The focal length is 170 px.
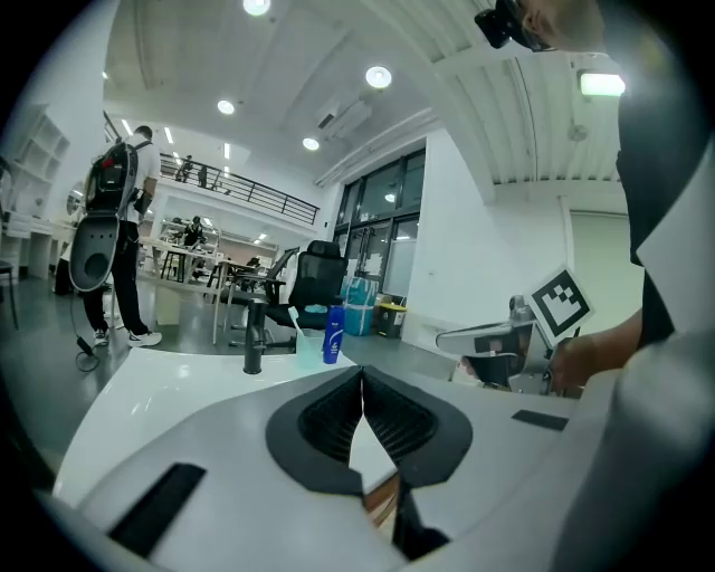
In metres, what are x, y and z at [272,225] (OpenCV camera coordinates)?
(-2.686, -1.892, 4.790)

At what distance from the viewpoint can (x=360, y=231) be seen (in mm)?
4482

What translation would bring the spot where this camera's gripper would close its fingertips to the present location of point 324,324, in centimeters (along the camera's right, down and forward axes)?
(-24.8, 23.1, 107.8)

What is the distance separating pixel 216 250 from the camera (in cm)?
402.7

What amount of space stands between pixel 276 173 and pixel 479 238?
5958 mm

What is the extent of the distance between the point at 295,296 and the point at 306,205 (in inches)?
202.93

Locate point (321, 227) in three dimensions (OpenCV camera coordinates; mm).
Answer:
(-1257, -1997, 5550)

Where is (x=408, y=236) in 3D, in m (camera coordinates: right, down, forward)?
(1.085, -1.056, 3.463)

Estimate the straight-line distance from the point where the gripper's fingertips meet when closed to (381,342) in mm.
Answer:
2393

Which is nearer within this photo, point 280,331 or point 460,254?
point 280,331

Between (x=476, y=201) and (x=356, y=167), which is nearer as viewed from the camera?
(x=476, y=201)

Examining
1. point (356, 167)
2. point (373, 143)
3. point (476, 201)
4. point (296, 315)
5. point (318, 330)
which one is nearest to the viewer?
point (296, 315)

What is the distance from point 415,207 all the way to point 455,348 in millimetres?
3666

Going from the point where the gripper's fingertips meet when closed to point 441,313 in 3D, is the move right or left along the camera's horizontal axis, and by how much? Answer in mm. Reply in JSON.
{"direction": "right", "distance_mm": 1250}

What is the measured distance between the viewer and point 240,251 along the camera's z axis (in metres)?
5.188

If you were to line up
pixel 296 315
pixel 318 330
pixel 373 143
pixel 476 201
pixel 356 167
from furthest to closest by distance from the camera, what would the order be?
pixel 356 167 > pixel 373 143 > pixel 476 201 > pixel 318 330 > pixel 296 315

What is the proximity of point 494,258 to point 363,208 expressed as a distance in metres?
3.752

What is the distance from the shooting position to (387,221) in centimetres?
383.6

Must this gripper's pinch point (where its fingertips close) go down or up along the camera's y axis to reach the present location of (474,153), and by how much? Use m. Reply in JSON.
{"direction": "up", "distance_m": 1.460}

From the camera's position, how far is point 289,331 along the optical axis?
1851 millimetres

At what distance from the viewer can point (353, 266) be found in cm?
444.0

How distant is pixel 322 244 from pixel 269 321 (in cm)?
132.1

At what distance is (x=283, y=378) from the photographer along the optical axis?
357 millimetres

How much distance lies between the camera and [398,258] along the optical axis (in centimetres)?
353.3

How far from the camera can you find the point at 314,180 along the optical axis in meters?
5.544

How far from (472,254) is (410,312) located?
1282 millimetres

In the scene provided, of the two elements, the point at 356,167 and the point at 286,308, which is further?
the point at 356,167
